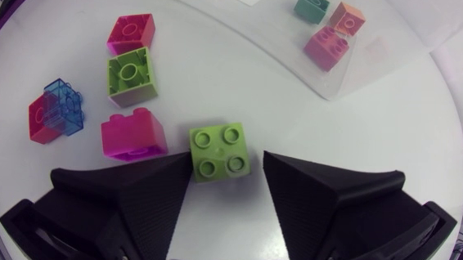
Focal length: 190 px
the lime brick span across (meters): 0.031
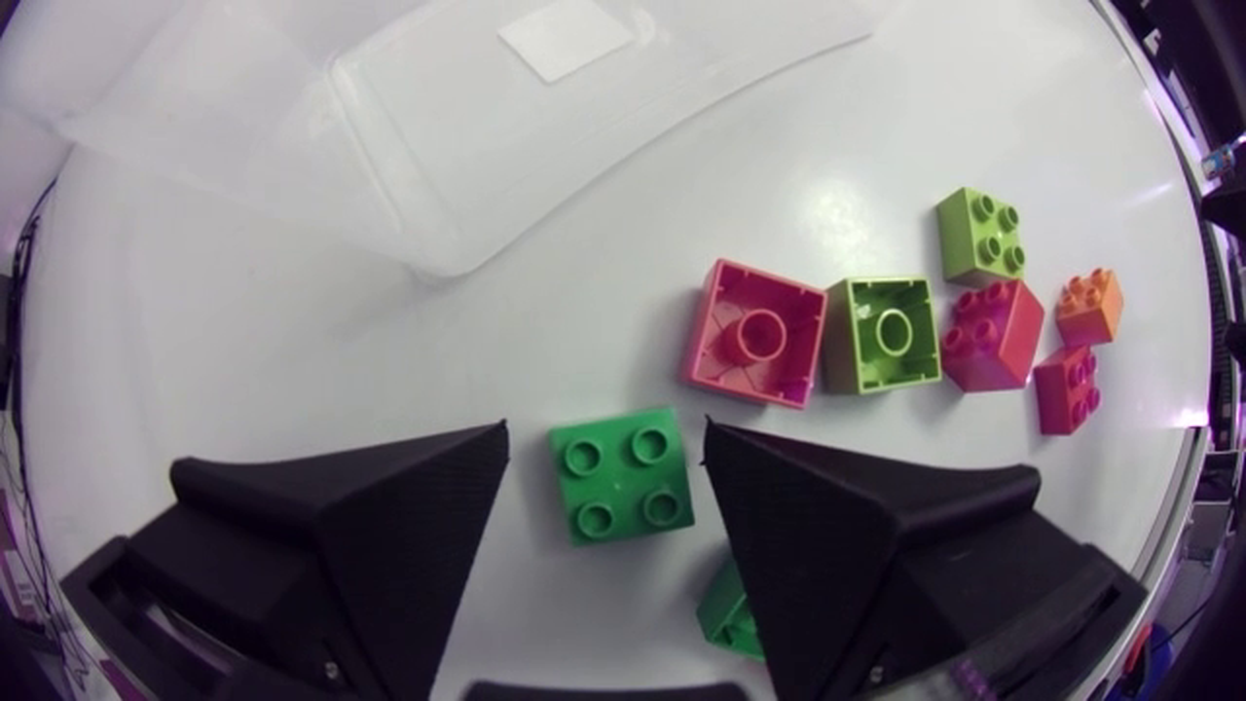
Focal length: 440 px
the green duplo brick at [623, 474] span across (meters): 0.032
